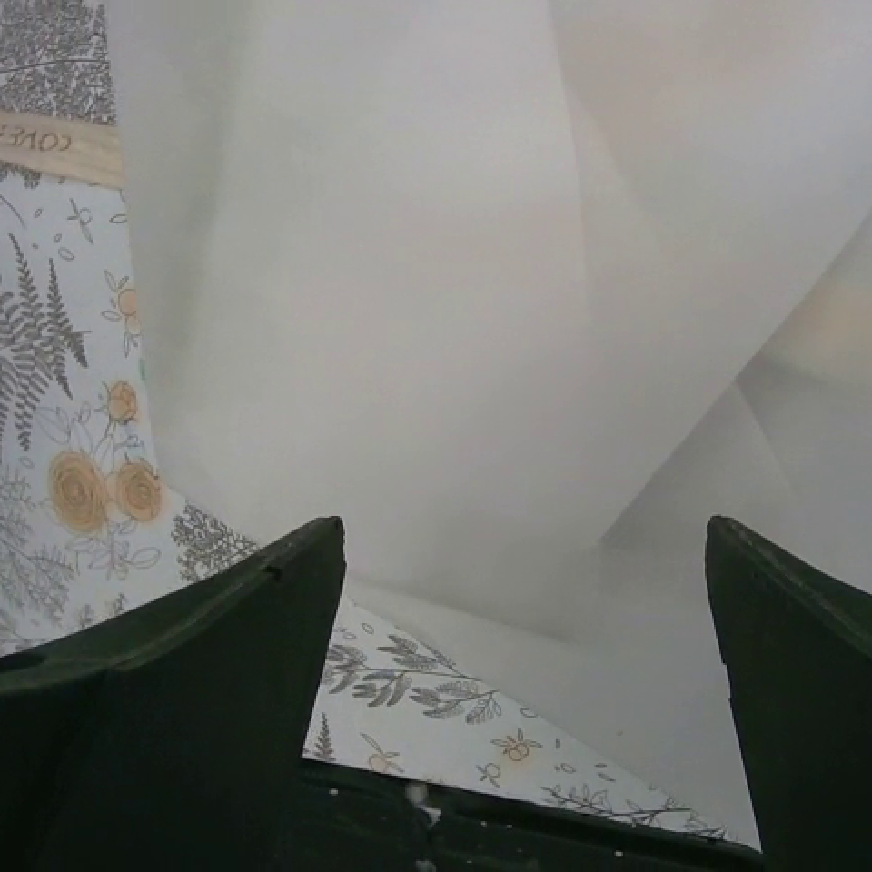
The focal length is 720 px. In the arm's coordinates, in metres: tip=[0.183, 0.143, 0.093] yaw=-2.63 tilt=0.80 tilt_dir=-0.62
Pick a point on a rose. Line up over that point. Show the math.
Rose: pixel (79, 491)
Where the gripper would land: (631, 466)
Offset right in the picture ≈ -0.261 m
Offset up in the picture ≈ -0.031 m
Picture right, in the arm's axes = (cos(yaw), sin(yaw)) = (cos(-2.63), sin(-2.63)) = (-0.872, -0.490)
Picture up, in the arm's axes = (-sin(yaw), cos(yaw)) = (0.490, -0.872)
Move = offset right × picture right + offset up × picture up = -0.261 × (-0.872, -0.490) + (-0.031) × (0.490, -0.872) = (0.212, 0.155) m
Goal = tip + move = (0.183, 0.143) + (0.212, 0.155) = (0.395, 0.298) m
Length of the move = √(0.212² + 0.155²) = 0.263 m
Lined up to begin with (within 0.02 m)? 0.263 ≥ 0.02, so no
